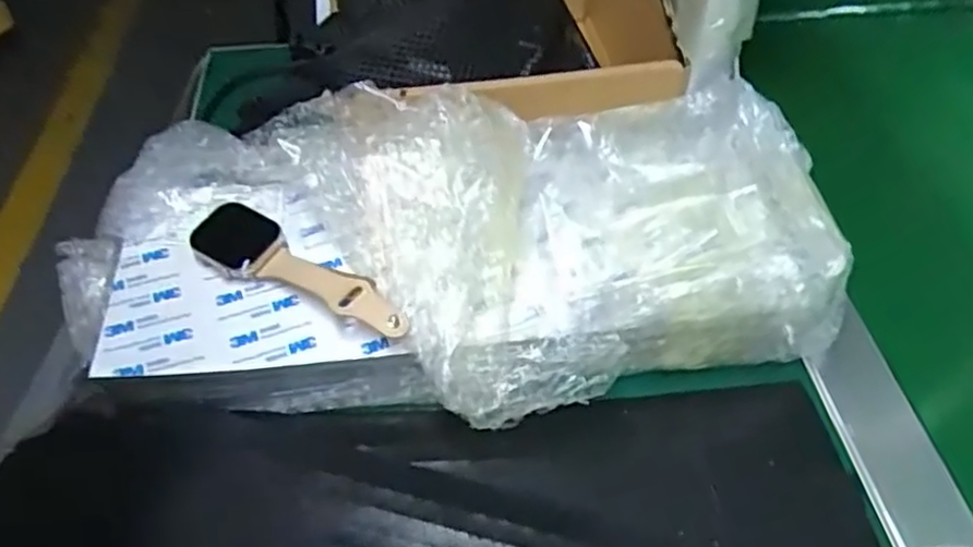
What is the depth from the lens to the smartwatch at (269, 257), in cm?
35.9
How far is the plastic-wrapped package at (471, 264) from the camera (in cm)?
36.6
